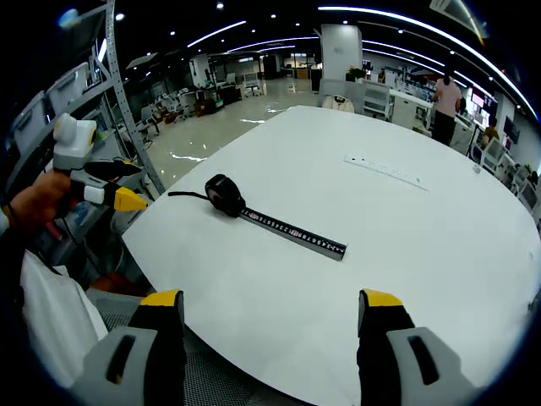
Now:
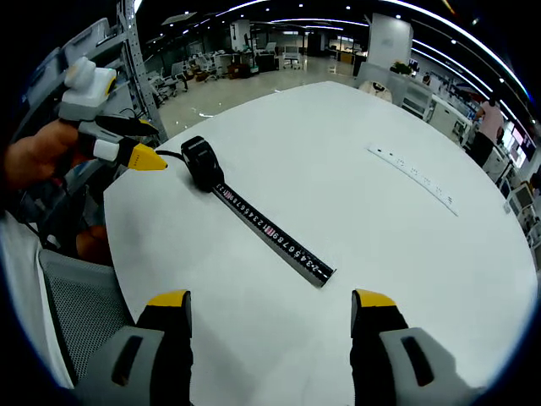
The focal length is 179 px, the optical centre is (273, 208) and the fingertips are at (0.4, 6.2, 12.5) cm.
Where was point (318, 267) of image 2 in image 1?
[335, 247]
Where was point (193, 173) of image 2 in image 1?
[216, 205]
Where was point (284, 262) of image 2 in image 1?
[310, 251]
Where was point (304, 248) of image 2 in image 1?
[323, 237]
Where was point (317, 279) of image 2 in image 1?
[337, 254]
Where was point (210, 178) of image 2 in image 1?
[236, 206]
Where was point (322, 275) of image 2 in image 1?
[339, 251]
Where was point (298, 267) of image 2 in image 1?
[321, 250]
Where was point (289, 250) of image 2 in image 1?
[312, 241]
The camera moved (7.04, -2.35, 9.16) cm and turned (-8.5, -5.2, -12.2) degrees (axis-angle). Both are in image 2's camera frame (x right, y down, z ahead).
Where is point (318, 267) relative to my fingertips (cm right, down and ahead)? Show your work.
Match in image 1: (335, 247)
Lens distortion: small
Corrected for the turn = (335, 247) rotated by (8.5, 5.2, 12.2) degrees = (345, 235)
Disparity in y = 235 − 267 = -32 px
Pixels from centre = 235 − 208 = 27 px
Depth = (focal length × move down − pixels from centre × move ahead) ÷ disparity = (179 × (-2.35) − 27 × 9.16) ÷ (-32) = (-420.65 − 247.32) ÷ (-32) = -667.97 ÷ (-32) = 20.9 cm
Right of the camera ≈ 5.5 cm
Down from the camera ≈ 7.3 cm
Offset = (right, down, depth) − fingertips = (5.5, 7.3, 20.9) − (0.4, 6.2, 12.5) = (5.1, 1.1, 8.4) cm
Between the fingers? no
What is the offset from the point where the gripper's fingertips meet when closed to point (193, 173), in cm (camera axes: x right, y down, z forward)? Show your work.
Match in image 1: (216, 205)
Lens distortion: too large to triangulate
Depth by eye ≈ 30.4 cm
Right of the camera ≈ -15.0 cm
Down from the camera ≈ -6.5 cm
Offset = (right, down, depth) − fingertips = (-15.0, -6.5, 30.4) − (0.4, 6.2, 12.5) = (-15.4, -12.7, 17.9) cm
Between the fingers? no
